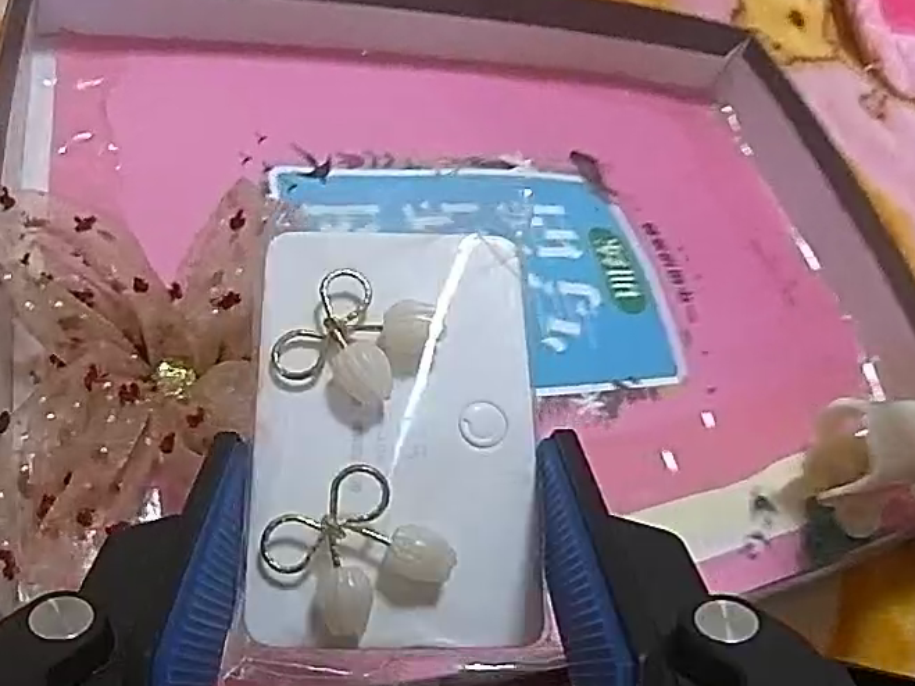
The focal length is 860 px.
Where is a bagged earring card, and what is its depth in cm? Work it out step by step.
Location: (393, 467)
Opposite edges: (250, 455), (534, 442)
Apparent span = sqrt((534 - 250)**2 + (455 - 442)**2) = 284 px
Real span ~ 4.0 cm
Distance = focal length * real span / apparent span = 860 * 4.0 / 284 = 12.1 cm
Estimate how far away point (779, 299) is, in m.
0.297
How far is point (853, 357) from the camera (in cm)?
29.0
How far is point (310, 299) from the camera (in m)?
0.127
